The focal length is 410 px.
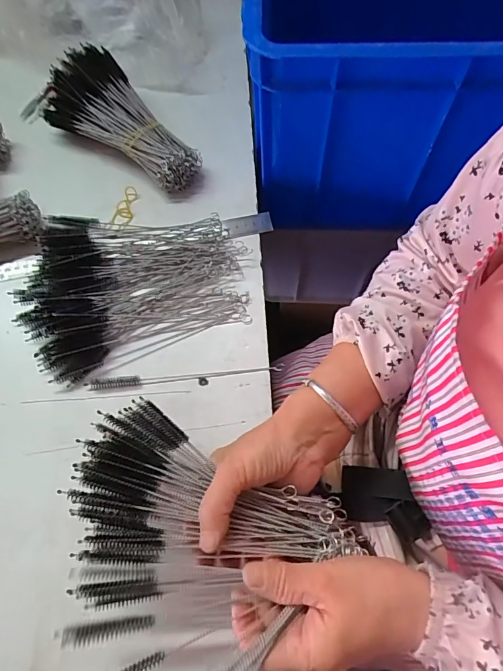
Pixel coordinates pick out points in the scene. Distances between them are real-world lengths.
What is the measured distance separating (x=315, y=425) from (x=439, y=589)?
123 millimetres

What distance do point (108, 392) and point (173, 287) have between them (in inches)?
4.95

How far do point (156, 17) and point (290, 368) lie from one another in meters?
0.47

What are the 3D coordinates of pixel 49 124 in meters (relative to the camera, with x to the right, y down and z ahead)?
(-0.257, -0.269, 0.527)

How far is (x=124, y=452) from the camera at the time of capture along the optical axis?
31.4cm

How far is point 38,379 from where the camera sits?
1.356 ft

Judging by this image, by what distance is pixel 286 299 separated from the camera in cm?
80.6

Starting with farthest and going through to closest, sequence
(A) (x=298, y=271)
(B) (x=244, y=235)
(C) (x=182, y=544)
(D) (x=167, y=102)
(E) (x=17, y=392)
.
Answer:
(A) (x=298, y=271)
(D) (x=167, y=102)
(B) (x=244, y=235)
(E) (x=17, y=392)
(C) (x=182, y=544)

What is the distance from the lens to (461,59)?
34.1 centimetres

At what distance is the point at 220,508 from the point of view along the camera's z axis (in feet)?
0.94

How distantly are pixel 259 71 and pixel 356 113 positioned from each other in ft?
0.34

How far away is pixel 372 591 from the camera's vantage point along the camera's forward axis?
257 millimetres

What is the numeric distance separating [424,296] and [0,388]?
1.341 feet

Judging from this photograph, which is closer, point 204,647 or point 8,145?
point 204,647

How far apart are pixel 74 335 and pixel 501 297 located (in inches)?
14.26

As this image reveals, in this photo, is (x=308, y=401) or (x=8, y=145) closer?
(x=308, y=401)

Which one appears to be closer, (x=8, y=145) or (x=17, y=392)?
(x=17, y=392)

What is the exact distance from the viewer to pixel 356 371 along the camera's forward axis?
0.32 meters

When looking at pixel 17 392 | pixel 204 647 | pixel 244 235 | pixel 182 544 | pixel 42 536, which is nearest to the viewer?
pixel 182 544

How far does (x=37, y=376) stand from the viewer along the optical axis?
0.41 metres

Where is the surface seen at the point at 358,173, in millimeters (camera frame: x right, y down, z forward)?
(121, -185, 472)

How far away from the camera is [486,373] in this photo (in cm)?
22.9

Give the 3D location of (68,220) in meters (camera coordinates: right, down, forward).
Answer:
(-0.204, -0.128, 0.462)
